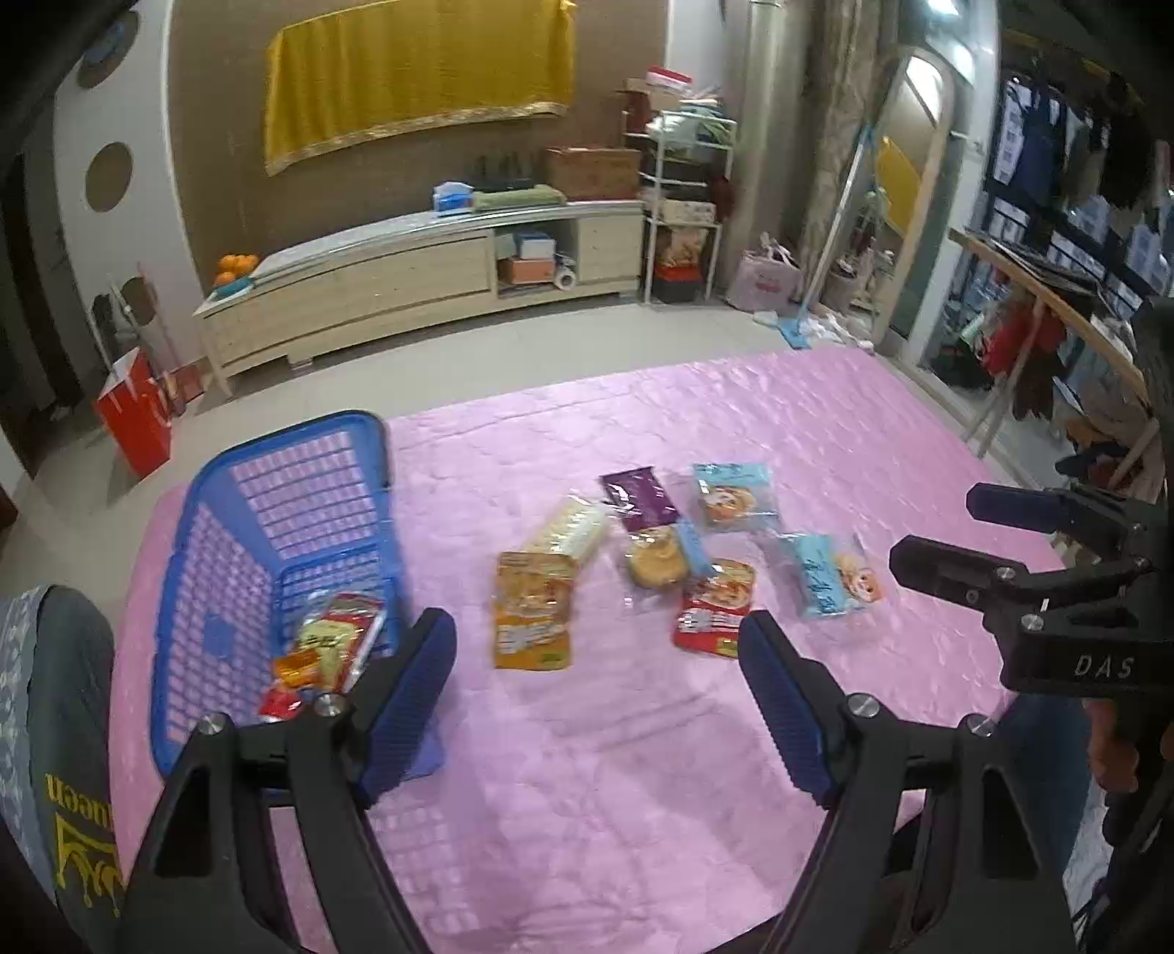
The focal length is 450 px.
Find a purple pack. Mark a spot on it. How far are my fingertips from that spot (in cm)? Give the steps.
Where the fingertips would meet: at (592, 609), depth ≈ 13.1 cm
Purple pack: at (638, 496), depth ≈ 41.1 cm
Ahead = object depth - fingertip depth = 41.1 - 13.1 = 28.0 cm
Right of the fingertips ≈ 4.2 cm
Down from the fingertips ≈ -3.1 cm
Total distance = √(ahead² + right² + down²) = √(28.0² + 4.2² + (-3.1)²) = 28.5 cm
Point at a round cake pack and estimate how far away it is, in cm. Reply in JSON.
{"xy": [656, 562], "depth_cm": 34.8}
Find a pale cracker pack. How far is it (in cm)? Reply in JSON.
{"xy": [572, 528], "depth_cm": 37.3}
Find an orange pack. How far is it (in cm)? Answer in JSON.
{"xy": [532, 608], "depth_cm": 32.2}
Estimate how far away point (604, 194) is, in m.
1.414
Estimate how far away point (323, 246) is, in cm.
116.7
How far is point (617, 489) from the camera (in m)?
0.416
